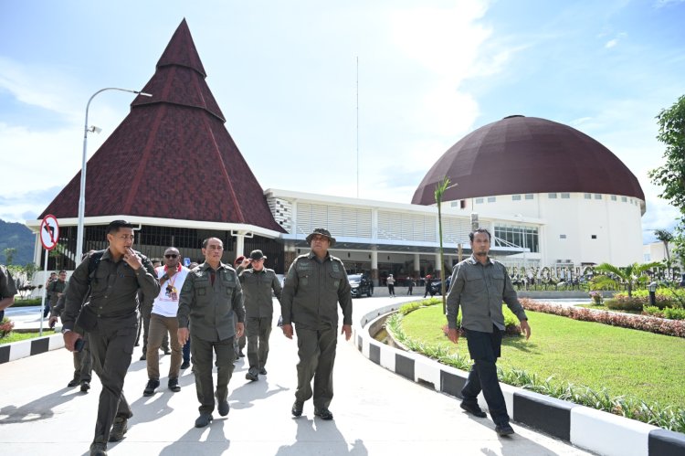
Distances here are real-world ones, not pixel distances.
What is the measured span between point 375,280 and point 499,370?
27.9 meters

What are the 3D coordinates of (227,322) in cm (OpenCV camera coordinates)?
(-112, 92, 439)

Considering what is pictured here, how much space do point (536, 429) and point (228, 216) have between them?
72.9ft

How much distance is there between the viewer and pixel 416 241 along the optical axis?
33875 millimetres

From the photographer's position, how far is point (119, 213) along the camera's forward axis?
22.4 m

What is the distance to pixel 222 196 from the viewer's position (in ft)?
83.1

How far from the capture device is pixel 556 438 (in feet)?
12.7

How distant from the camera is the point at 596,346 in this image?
7.68 meters

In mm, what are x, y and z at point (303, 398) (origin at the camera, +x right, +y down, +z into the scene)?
(-375, 1651, 4328)

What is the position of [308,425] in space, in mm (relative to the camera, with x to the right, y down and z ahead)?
(-311, 1792, 4066)

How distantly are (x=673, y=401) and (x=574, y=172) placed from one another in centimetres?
4783

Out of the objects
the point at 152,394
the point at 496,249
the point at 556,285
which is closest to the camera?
the point at 152,394

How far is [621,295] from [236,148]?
24.0m

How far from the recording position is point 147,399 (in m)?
4.92

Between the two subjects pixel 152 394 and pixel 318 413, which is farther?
pixel 152 394

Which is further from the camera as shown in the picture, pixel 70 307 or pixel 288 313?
pixel 288 313

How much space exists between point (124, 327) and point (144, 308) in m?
3.45

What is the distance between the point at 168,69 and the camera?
29547 millimetres

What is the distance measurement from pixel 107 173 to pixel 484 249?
2559 cm

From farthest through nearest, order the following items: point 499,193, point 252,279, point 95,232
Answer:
point 499,193, point 95,232, point 252,279

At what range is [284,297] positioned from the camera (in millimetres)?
4469

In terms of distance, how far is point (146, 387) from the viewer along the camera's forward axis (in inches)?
205

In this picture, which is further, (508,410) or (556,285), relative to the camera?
(556,285)
